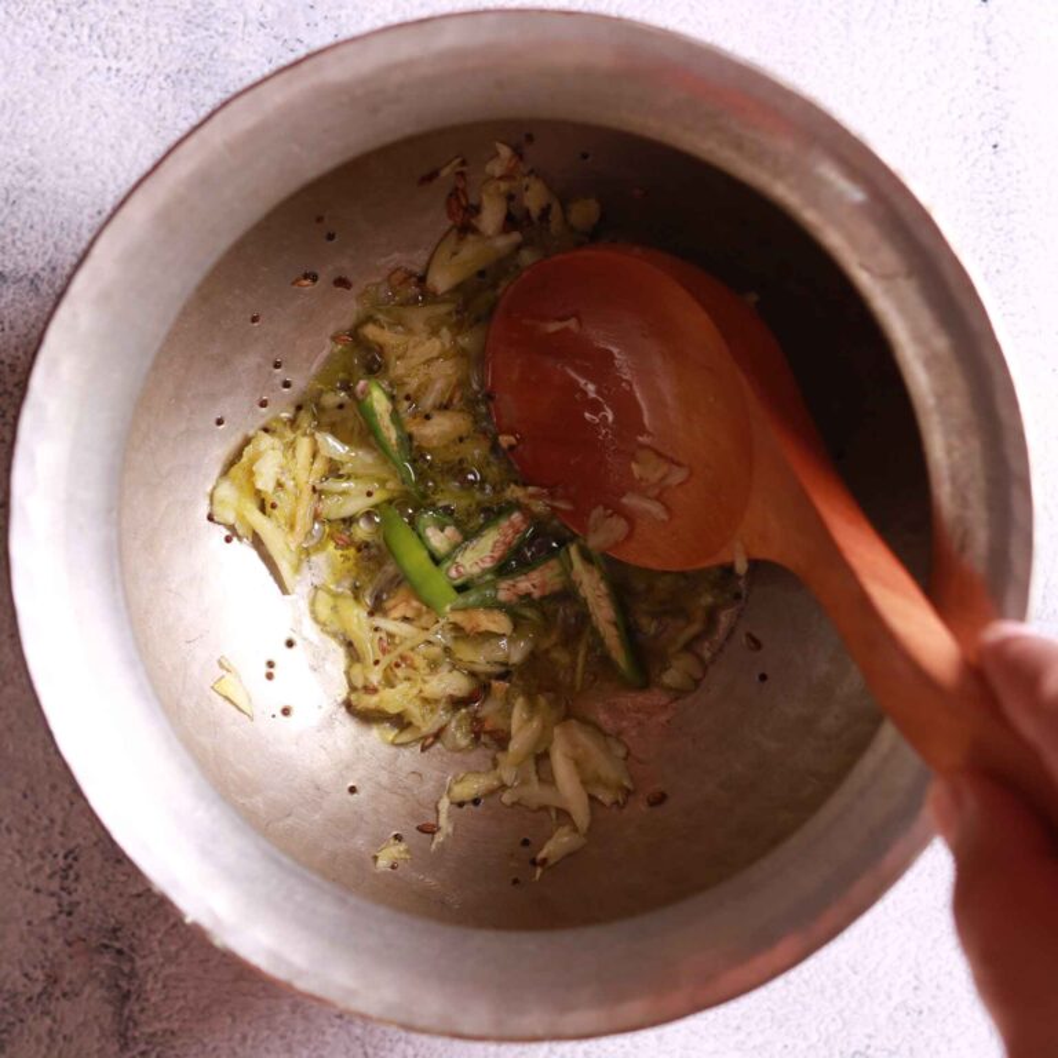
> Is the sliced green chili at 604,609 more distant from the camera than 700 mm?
no
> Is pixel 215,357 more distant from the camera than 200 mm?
yes
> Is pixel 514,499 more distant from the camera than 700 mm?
no
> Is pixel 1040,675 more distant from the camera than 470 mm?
no
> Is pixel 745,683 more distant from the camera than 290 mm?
yes
